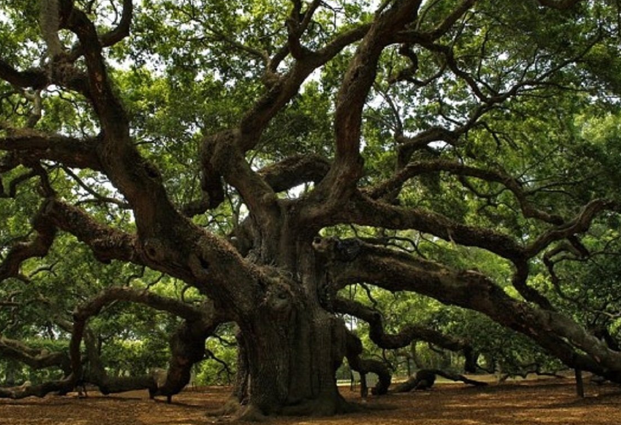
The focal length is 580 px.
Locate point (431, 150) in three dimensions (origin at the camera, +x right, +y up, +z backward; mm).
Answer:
(2447, 1261, -11829)

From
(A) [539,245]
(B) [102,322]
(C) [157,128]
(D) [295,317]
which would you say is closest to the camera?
(D) [295,317]

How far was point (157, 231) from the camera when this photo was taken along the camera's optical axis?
7129 millimetres

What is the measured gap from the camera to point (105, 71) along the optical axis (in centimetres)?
659

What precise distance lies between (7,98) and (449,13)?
815 centimetres

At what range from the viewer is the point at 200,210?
1009cm

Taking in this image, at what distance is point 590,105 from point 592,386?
556 centimetres

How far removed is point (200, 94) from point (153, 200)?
5.01 meters

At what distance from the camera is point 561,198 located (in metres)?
12.0

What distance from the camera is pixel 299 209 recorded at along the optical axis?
8.49 m

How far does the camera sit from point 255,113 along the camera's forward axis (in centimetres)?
863

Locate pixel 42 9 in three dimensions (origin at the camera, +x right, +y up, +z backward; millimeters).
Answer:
(-2575, 1944, -5469)

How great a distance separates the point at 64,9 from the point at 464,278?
252 inches

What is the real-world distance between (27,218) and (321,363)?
8.87 metres

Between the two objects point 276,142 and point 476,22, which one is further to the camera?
point 276,142

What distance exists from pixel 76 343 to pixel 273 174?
16.3 feet

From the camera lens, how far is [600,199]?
30.9ft

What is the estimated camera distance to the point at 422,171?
30.4 ft

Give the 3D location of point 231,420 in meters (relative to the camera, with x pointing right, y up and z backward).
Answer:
(-0.93, -2.45, -6.84)

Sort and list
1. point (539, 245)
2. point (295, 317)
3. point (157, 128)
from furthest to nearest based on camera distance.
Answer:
point (157, 128) → point (539, 245) → point (295, 317)

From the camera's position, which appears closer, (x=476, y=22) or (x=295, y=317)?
(x=295, y=317)

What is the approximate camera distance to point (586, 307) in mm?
11678

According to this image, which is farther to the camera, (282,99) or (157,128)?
(157,128)
